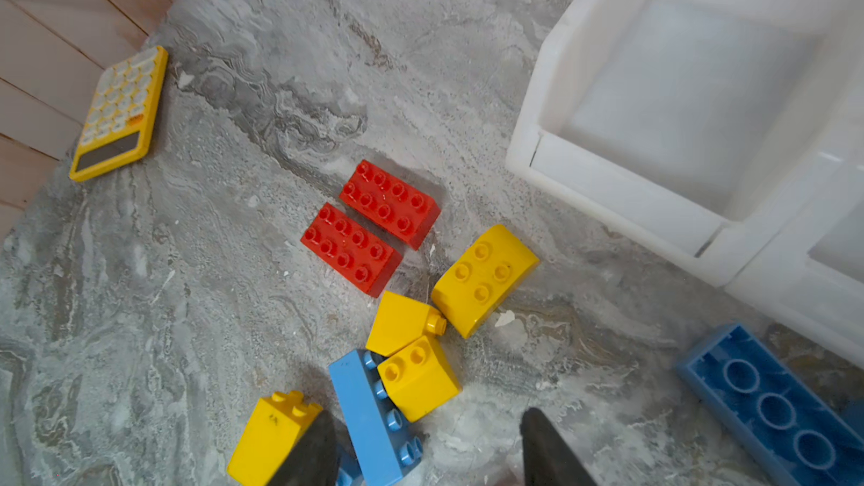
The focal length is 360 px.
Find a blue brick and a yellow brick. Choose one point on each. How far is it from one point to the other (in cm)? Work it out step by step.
Blue brick: pixel (389, 450), depth ≈ 17.9 cm
Yellow brick: pixel (418, 378), depth ≈ 18.9 cm
Offset in the image plane ≈ 3.2 cm
Depth offset = 18.9 - 17.9 = 1.0 cm
Distance = sqrt(offset in the image plane^2 + depth offset^2) = sqrt(3.2^2 + 1.0^2) = 3.4 cm
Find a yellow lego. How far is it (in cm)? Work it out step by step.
Location: (490, 271)
Edge pixels: (445, 316), (519, 240)
Apparent span = sqrt((519 - 445)^2 + (316 - 240)^2) = 106 px
Physical span ≈ 6.0 cm
Depth = focal length * physical span / apparent span = 360 * 6.0 / 106 = 20.4 cm
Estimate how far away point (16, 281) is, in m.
0.340
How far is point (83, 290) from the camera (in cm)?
31.3
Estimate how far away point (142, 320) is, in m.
0.286
